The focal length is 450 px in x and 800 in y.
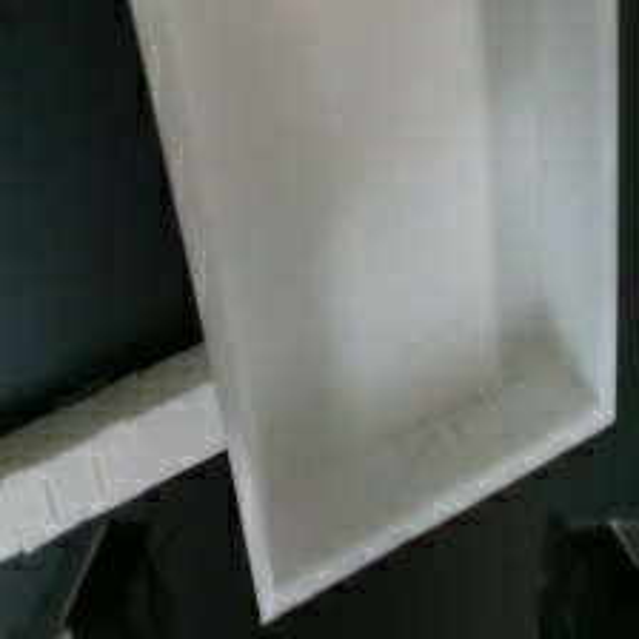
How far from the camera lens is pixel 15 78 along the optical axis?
185 millimetres

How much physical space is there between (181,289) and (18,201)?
0.070 metres

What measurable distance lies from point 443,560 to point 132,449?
0.596ft

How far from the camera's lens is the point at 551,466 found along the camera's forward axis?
0.278 meters

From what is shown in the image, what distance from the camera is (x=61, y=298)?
20.4 cm

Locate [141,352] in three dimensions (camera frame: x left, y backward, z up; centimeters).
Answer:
(8.7, -21.6, -1.0)

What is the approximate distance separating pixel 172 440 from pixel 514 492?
20.1 centimetres

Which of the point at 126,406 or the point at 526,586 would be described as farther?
the point at 526,586

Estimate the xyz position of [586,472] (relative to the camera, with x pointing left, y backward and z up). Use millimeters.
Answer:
(-164, -283, -56)

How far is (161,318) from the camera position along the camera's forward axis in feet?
0.704

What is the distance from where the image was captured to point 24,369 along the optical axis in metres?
0.207

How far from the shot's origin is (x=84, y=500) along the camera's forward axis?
0.197 meters

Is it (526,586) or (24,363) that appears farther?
(526,586)

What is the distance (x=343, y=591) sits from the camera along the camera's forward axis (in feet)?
0.867

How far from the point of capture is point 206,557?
241mm

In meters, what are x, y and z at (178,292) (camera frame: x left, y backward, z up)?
(0.069, -0.214, 0.006)

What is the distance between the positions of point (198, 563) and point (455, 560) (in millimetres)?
152

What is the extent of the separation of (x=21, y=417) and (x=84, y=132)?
0.083m

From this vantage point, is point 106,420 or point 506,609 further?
point 506,609

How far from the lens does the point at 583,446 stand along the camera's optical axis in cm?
28.0

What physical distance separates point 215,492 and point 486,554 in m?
0.167
